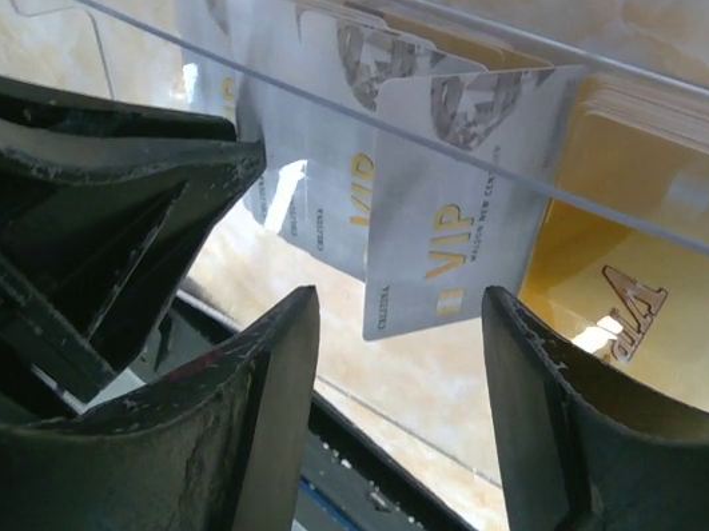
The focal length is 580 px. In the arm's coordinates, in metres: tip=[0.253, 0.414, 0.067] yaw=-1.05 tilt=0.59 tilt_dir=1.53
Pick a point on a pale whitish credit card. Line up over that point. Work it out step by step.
Pale whitish credit card: pixel (455, 215)
Going straight down, the gripper lands at: (408, 286)
Gap right in the picture ~ 0.008 m
Gap up in the picture ~ 0.020 m
Picture right, in the arm's axes = (cos(yaw), sin(yaw)) = (cos(-1.05), sin(-1.05)) = (0.498, -0.867)
Picture up, in the arm's axes = (-sin(yaw), cos(yaw)) = (0.867, 0.498)
Move = gap right * picture right + gap up * picture up = 0.008 * (0.498, -0.867) + 0.020 * (0.867, 0.498) = (0.021, 0.003) m
Goal = tip + move = (0.253, 0.414) + (0.021, 0.003) = (0.274, 0.417) m
Distance to move = sqrt(0.021**2 + 0.003**2) = 0.021 m
Lined up before the move (within 0.02 m)? 0.021 >= 0.02, so no
